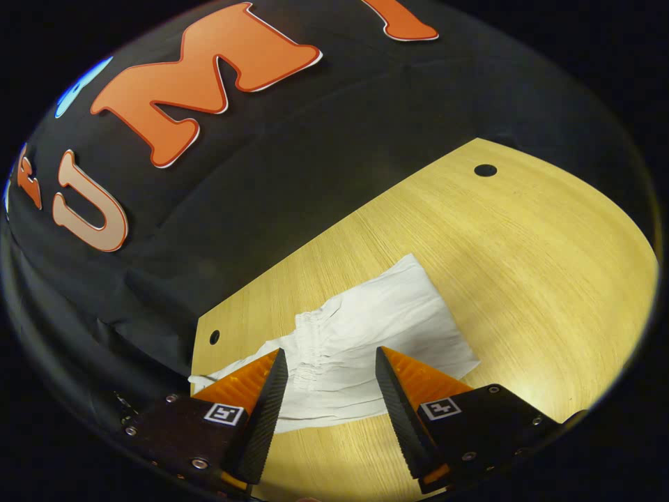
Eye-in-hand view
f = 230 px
Distance between the trousers at [364, 335] and the spot at pixel [188, 204] please
In inches, please. Just the number.
18.5
what depth is the trousers at [364, 335] at
In inches, please. Just the number.
12.5
What's the length of the vector from the spot at pixel [266, 125] to the spot at pixel [488, 233] in inches? Just the number.
17.7
